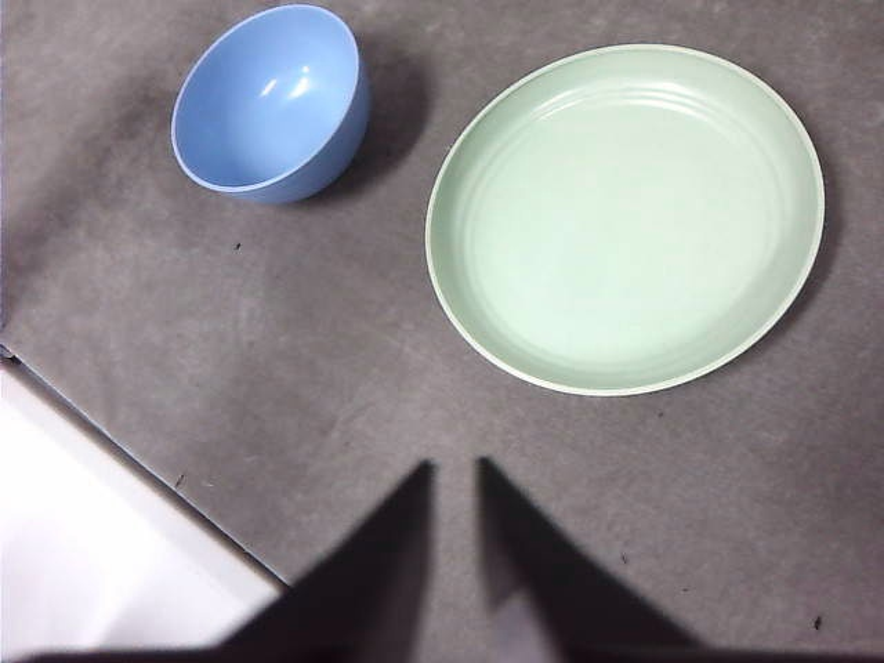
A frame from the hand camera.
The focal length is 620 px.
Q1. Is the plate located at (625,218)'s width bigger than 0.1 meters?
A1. Yep.

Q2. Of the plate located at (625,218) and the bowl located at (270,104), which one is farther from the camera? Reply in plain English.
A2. Probably the bowl.

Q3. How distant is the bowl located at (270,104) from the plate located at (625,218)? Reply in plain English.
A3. Around 0.266 meters, point to point.

